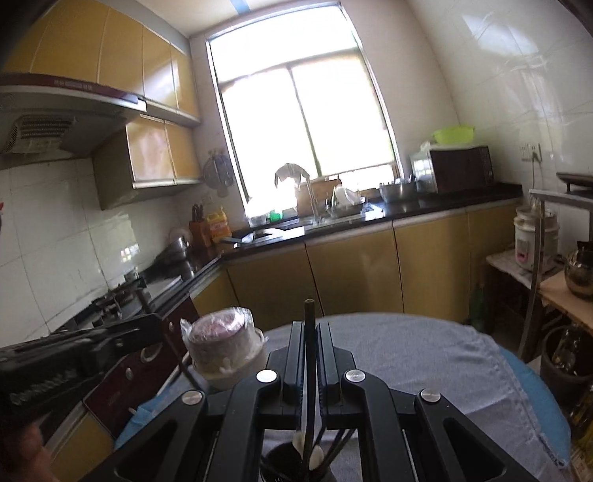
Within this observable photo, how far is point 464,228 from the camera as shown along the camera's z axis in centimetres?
100.7

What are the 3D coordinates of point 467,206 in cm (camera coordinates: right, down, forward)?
(84.9, -19.3, 98.8)

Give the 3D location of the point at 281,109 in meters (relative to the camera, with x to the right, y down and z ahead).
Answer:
(-0.114, -0.962, 1.589)

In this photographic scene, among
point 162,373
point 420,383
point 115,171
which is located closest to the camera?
point 420,383

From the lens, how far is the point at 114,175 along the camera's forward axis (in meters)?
0.966

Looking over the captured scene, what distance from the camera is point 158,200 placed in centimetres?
155.4

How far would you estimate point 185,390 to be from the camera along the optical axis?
1.569ft

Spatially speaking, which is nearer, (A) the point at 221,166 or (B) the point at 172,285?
(B) the point at 172,285

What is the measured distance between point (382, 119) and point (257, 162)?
0.953 metres

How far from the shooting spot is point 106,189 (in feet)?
3.251

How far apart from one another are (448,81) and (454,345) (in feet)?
6.120

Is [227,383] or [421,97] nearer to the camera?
[227,383]

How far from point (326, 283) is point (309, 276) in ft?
0.292

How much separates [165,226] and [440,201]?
175.9cm

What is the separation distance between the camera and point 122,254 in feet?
3.707

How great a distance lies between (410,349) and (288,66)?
190.5 centimetres

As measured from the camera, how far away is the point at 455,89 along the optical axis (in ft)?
4.032

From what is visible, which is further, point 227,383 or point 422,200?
point 422,200

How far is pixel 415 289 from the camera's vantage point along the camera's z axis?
3.649ft

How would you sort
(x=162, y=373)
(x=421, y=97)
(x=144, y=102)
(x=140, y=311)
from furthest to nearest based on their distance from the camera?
(x=421, y=97)
(x=144, y=102)
(x=140, y=311)
(x=162, y=373)

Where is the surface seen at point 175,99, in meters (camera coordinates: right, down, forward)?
(-0.787, -0.934, 1.241)

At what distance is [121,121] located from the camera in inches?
31.75

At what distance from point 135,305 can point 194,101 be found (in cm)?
151.6
